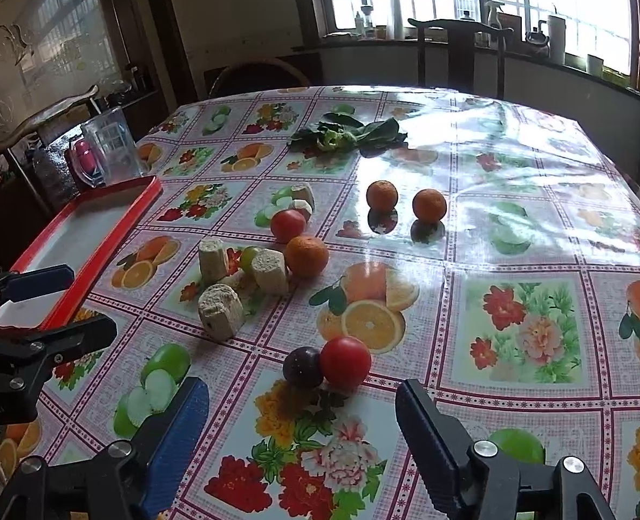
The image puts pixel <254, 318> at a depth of 256 mm.
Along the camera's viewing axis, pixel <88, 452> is 171 mm out.
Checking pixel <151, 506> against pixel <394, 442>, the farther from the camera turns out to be pixel <394, 442>.
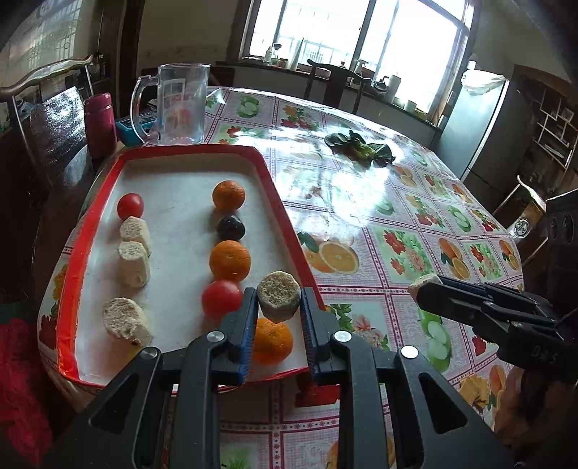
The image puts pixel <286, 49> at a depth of 1219 mm.
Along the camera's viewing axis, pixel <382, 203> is 347 mm out.
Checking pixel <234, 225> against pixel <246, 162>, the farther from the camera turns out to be pixel <246, 162>.
